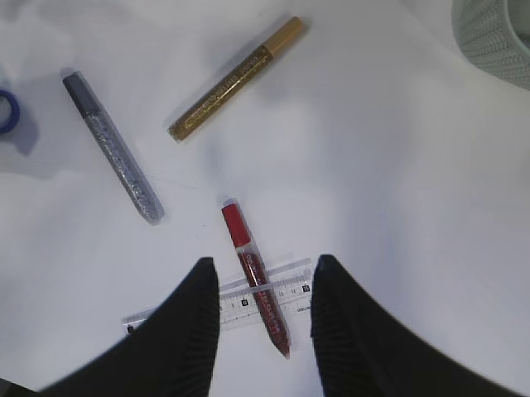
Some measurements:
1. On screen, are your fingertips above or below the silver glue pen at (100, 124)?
below
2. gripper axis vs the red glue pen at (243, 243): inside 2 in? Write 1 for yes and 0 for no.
0
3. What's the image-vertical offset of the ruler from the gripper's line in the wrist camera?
5 in down
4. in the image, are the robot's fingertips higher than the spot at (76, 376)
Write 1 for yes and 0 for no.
1
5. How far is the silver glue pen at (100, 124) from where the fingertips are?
~10 in
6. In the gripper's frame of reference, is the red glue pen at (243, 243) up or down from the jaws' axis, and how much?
4 in down
